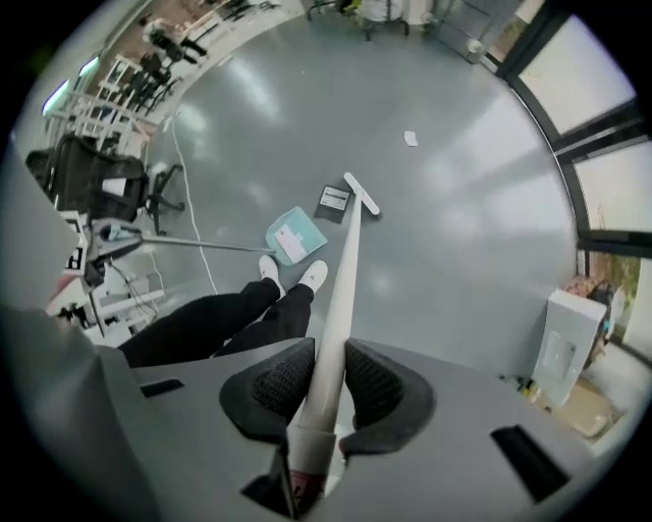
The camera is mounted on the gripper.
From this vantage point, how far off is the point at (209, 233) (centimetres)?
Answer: 93.7 centimetres.
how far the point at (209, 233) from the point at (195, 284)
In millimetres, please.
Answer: 458 millimetres.
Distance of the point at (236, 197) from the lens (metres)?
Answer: 0.866 metres.
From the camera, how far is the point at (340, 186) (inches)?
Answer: 29.6 inches.
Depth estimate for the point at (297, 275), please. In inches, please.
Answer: 33.2 inches.
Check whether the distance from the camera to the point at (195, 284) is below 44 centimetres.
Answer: No.
